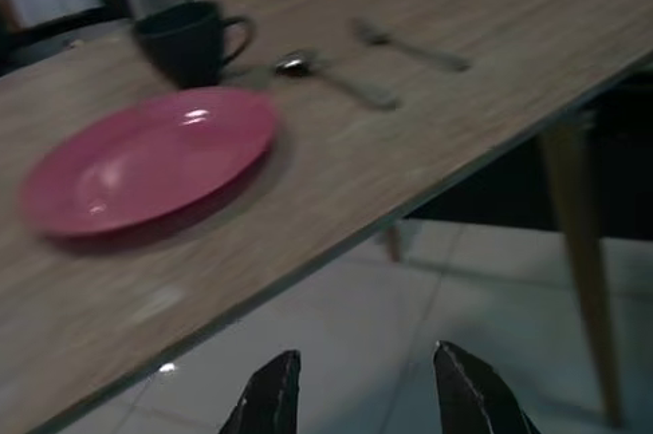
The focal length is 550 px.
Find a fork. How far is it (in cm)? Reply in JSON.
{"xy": [410, 47], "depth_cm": 50.7}
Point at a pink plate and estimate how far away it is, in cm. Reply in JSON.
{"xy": [150, 158], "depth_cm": 45.6}
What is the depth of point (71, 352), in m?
0.304
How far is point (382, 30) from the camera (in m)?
0.559
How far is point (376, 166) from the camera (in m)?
0.377
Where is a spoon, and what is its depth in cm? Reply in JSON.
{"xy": [337, 78], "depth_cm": 49.2}
